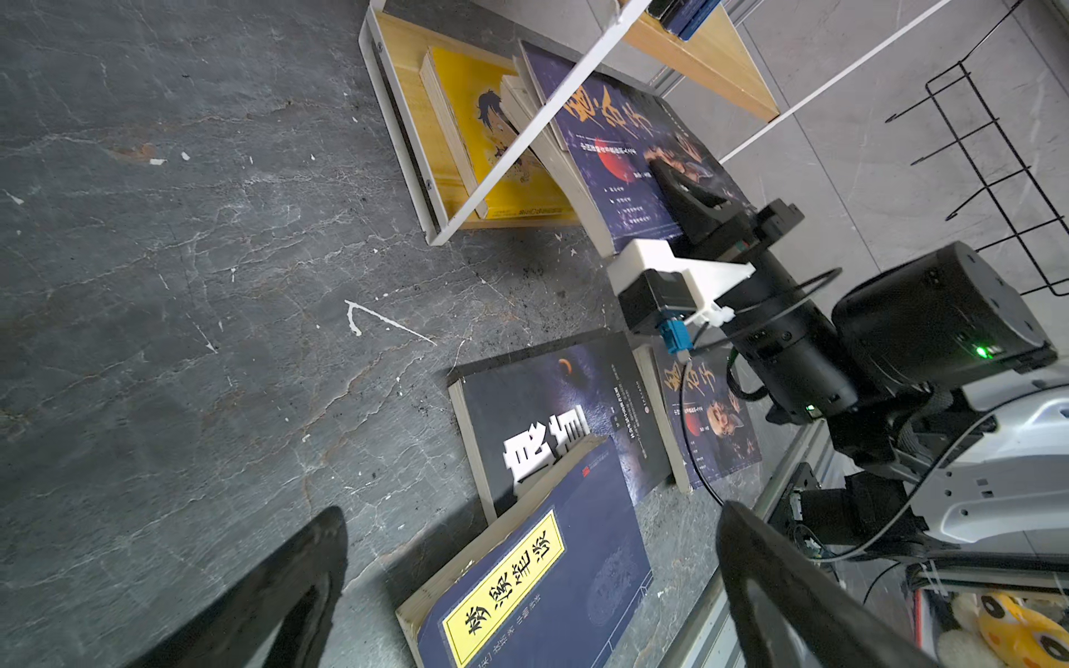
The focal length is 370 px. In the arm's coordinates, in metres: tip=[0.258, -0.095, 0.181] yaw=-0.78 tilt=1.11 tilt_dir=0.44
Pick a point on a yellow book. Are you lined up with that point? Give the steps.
Yellow book: pixel (492, 133)
Spot straight below the gripper: (369, 544)
Offset right in the picture ≈ 0.028 m
Offset up in the picture ≈ 0.298 m
Picture right, in the arm's axes = (cos(yaw), sin(yaw)) = (cos(-0.78), sin(-0.78)) = (0.711, -0.703)
Picture up, in the arm's axes = (-sin(yaw), cos(yaw)) = (0.703, 0.711)
Move = offset right * picture right + offset up * picture up = 0.028 * (0.711, -0.703) + 0.298 * (0.703, 0.711) = (0.229, 0.192) m
Goal = tip + move = (0.258, -0.095) + (0.229, 0.192) = (0.487, 0.097) m
Length of the move = sqrt(0.229^2 + 0.192^2) = 0.299 m
Lined up (within 0.02 m)? 0.299 >= 0.02, so no
